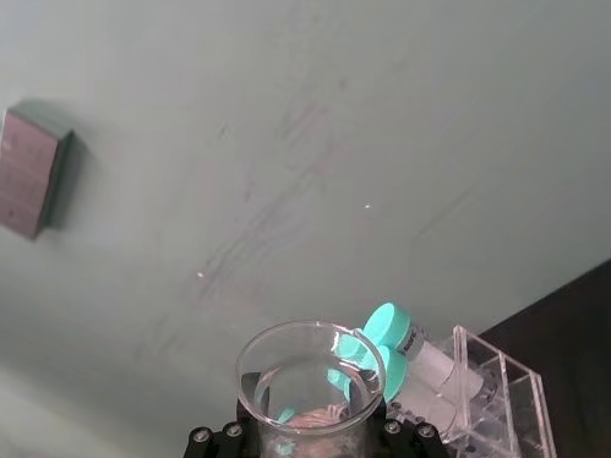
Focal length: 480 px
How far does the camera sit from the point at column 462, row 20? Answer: It's roughly 53.6 centimeters from the lens.
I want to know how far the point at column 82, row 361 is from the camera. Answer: Somewhere near 119.1 centimeters.
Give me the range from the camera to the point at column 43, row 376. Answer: 128.5 centimeters.
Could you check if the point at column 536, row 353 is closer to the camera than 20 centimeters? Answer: no
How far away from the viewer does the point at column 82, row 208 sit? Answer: It's 83.7 centimeters away.
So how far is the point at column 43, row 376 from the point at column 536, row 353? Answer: Approximately 132.1 centimeters.
